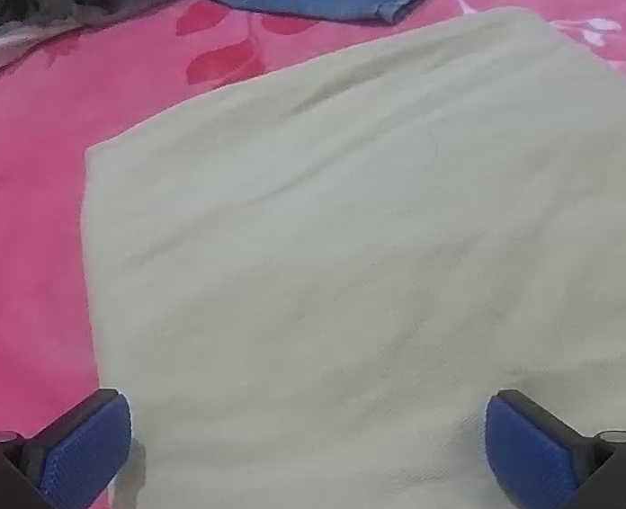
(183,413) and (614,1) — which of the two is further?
(614,1)

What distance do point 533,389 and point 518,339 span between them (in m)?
0.016

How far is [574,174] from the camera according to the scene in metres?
0.211

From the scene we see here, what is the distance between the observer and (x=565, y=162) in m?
0.217

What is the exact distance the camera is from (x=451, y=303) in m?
0.184

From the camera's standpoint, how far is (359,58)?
0.941 ft

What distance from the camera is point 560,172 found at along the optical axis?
0.214 metres

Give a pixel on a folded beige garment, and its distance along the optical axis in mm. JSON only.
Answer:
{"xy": [396, 239], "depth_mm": 204}

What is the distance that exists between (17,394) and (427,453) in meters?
0.160

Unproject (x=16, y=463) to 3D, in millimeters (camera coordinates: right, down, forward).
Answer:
(-46, 33, 96)

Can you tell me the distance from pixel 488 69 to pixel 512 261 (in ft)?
0.376

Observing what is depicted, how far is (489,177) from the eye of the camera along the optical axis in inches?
8.58

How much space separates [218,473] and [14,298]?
163mm

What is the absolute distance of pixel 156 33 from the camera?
0.461 meters

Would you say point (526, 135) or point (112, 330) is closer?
point (112, 330)

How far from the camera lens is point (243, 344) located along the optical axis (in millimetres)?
184

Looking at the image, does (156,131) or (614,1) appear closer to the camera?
(156,131)

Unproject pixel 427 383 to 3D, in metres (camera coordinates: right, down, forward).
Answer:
(0.029, 0.032, 0.167)
